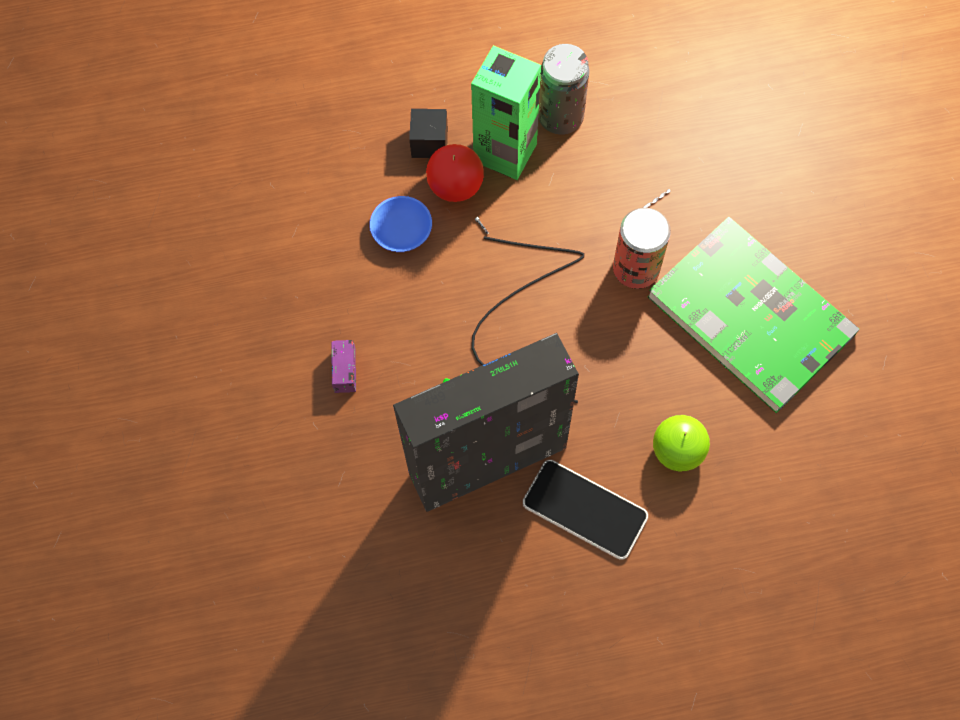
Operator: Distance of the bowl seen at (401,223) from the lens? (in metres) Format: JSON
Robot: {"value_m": 1.79}
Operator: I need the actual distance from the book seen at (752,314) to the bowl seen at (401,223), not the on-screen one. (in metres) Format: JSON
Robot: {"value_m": 0.50}
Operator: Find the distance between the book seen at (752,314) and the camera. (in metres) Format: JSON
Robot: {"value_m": 1.71}
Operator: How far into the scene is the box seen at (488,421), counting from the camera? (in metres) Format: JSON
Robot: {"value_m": 1.42}
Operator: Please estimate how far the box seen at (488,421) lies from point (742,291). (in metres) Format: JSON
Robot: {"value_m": 0.49}
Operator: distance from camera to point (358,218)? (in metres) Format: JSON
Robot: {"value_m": 1.80}
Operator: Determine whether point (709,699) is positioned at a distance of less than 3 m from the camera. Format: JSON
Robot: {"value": true}
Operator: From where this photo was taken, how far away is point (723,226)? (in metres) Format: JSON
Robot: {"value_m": 1.76}
